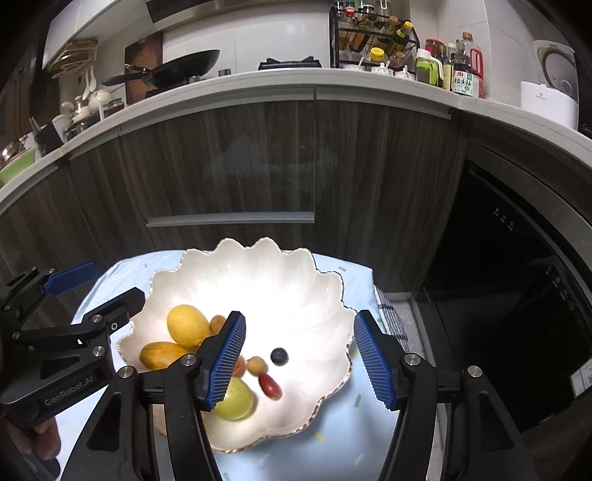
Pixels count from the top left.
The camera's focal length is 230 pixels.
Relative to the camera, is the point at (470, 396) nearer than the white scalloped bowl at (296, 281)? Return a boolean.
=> true
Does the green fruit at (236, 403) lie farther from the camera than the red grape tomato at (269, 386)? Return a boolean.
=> false
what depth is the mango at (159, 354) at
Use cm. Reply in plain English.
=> Relative to the camera, the mango at (159, 354) sits at a depth of 20.9 cm.
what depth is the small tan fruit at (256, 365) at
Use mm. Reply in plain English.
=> From where the picture was taken, the small tan fruit at (256, 365) is about 229 mm away.
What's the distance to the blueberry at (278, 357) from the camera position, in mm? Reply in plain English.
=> The camera is separated from the blueberry at (278, 357) by 246 mm.
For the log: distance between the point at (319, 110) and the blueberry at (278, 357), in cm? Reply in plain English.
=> The 3D distance between the point at (319, 110) and the blueberry at (278, 357) comes to 50.3 cm.
